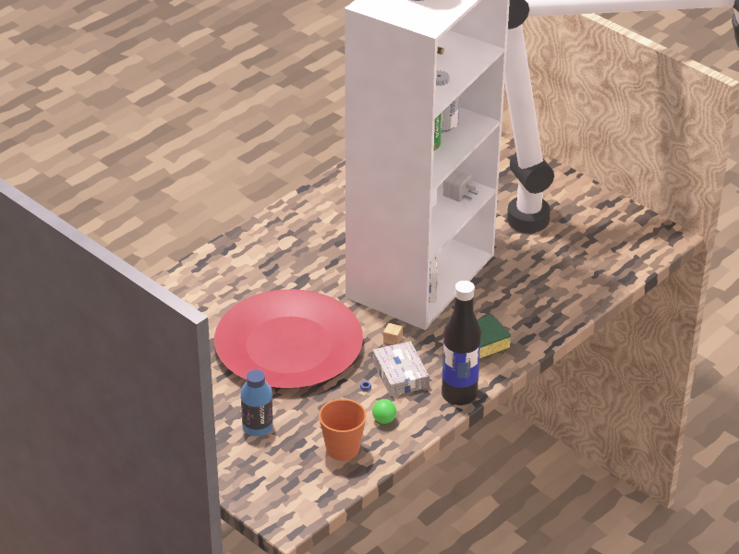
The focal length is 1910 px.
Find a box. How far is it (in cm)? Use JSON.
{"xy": [400, 368], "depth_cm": 318.0}
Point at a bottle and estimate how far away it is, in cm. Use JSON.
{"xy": [256, 404], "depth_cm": 304.9}
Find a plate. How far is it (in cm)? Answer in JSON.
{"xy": [289, 337], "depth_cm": 327.4}
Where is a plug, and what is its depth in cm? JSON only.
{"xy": [458, 186], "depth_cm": 330.0}
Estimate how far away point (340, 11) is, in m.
5.424
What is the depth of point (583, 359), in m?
3.911
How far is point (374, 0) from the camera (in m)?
3.002
